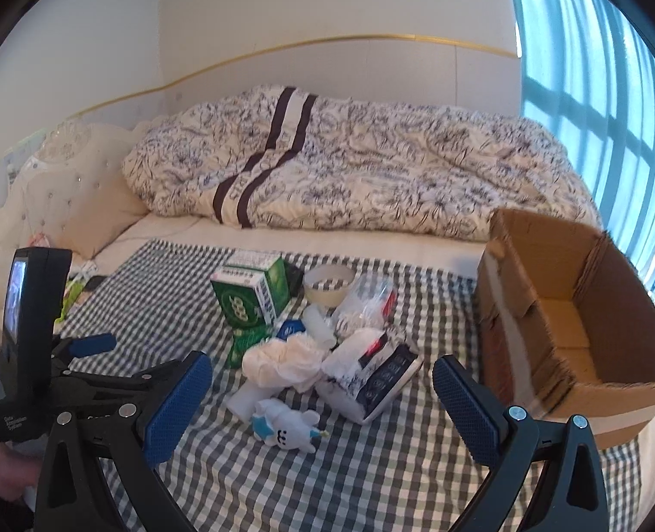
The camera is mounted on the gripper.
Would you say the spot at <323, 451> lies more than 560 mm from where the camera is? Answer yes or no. no
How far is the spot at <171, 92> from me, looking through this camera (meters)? roughly 1.264 m
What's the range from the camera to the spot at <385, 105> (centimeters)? roughly 82.2 cm
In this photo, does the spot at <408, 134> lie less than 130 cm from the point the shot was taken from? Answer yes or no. yes
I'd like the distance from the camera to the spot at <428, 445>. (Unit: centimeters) roughly 21.5 cm
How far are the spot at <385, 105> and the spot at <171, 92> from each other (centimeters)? roughly 143.6 cm
